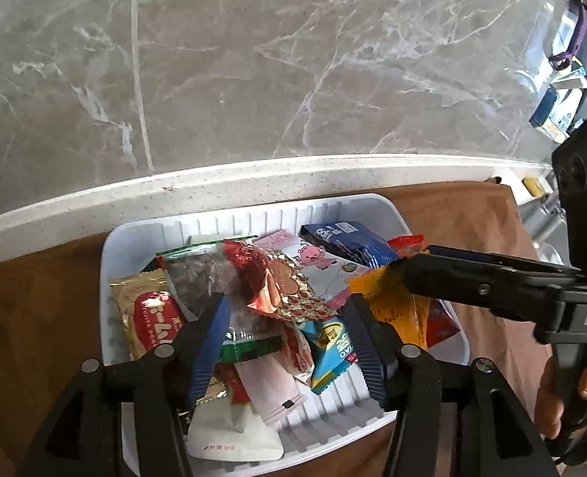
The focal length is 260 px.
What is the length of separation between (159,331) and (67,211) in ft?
0.431

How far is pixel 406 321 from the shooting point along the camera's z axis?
0.139 m

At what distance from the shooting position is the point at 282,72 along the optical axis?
0.515ft

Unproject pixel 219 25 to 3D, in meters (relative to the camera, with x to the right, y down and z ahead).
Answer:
(-0.043, -0.124, 0.113)

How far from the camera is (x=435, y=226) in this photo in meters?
0.310

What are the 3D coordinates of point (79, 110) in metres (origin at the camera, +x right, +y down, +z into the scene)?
(-0.137, -0.081, 0.112)

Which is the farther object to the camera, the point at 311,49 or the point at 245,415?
the point at 311,49

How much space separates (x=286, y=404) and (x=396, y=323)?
0.268 ft

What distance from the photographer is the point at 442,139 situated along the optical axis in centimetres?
28.7

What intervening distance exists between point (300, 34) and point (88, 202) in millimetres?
200

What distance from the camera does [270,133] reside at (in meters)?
0.200

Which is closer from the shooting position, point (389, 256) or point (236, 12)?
point (236, 12)

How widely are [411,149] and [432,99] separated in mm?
72

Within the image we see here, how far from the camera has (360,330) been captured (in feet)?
0.312

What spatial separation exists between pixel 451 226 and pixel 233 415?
33.7 cm

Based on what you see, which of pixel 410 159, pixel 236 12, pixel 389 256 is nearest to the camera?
pixel 236 12

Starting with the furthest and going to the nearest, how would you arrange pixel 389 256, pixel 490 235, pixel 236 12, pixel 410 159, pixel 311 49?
1. pixel 490 235
2. pixel 410 159
3. pixel 389 256
4. pixel 311 49
5. pixel 236 12

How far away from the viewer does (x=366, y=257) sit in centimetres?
18.2

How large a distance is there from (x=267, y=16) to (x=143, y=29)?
74 mm

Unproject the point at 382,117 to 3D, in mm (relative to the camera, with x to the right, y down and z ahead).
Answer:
(86, -116, 226)

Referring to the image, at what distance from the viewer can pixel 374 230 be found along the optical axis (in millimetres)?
282

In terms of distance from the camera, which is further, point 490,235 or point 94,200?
point 490,235

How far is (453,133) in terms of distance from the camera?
28.2 centimetres
